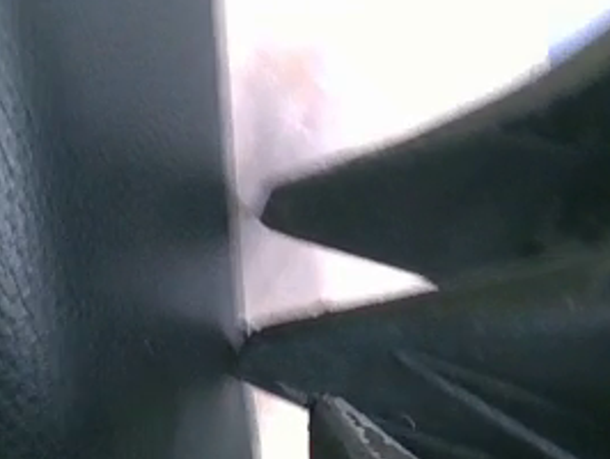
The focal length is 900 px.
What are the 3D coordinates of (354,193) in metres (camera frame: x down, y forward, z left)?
(-0.009, 0.233, -0.012)

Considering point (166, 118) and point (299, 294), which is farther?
point (299, 294)

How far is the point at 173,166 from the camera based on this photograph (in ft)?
0.514

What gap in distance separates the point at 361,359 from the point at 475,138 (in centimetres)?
6.8

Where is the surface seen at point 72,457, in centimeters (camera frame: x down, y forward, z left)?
(3.1, 11.6, 3.1)

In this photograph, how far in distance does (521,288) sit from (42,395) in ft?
0.316

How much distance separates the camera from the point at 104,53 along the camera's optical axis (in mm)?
127

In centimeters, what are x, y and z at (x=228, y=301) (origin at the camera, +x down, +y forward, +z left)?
(1.5, 19.0, 1.7)

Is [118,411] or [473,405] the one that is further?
[473,405]

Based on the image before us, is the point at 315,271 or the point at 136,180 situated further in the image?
the point at 315,271

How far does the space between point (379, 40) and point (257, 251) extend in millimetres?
109

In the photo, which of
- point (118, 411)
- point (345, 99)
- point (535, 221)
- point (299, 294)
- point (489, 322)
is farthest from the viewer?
point (345, 99)

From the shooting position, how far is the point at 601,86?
0.214m

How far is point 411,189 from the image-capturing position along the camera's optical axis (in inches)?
9.11

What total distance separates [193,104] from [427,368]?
0.232ft

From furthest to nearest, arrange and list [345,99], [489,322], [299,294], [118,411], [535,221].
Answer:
[345,99] > [299,294] > [535,221] > [489,322] > [118,411]

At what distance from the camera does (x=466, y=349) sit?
0.179 meters

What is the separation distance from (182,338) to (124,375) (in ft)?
0.089

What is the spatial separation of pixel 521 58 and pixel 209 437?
396 mm

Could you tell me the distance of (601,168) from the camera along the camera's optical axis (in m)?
0.226

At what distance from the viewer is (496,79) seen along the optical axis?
477mm

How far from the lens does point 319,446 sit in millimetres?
135

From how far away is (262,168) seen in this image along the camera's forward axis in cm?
23.9
